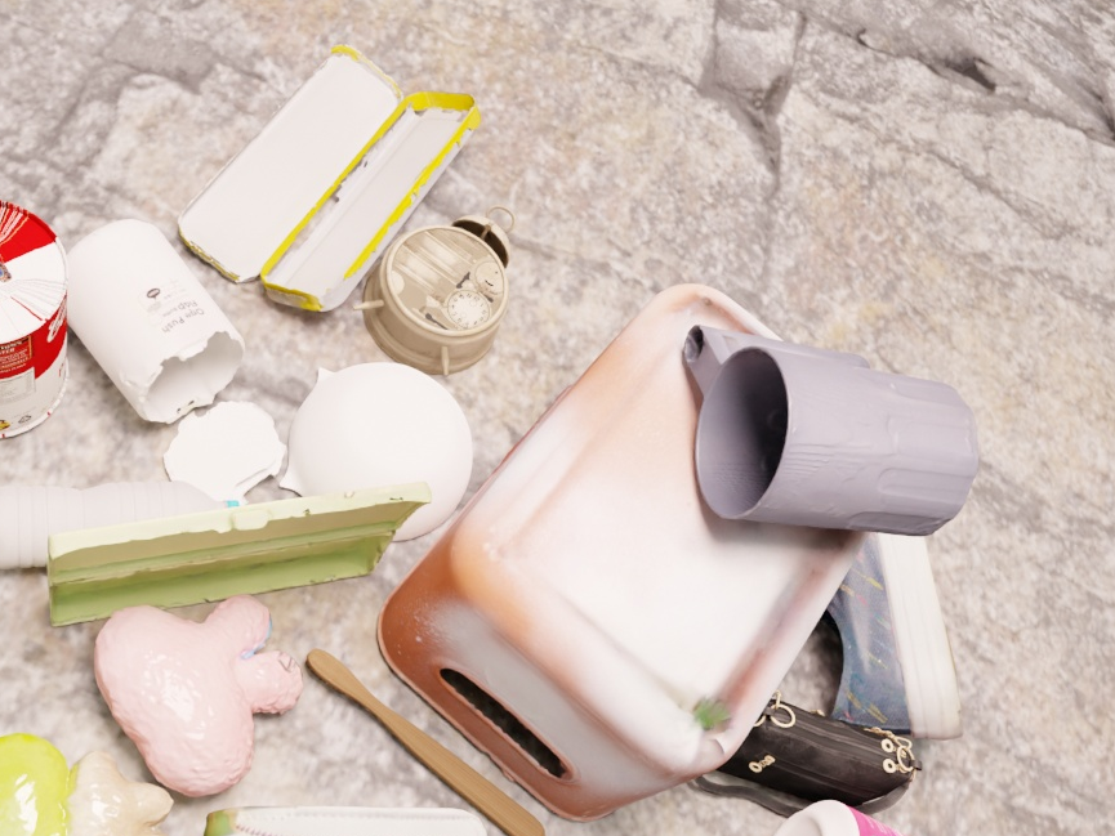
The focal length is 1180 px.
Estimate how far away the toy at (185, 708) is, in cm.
62.7
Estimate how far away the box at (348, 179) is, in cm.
78.5
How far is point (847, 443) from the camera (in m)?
0.548
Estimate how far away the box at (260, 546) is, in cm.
61.3
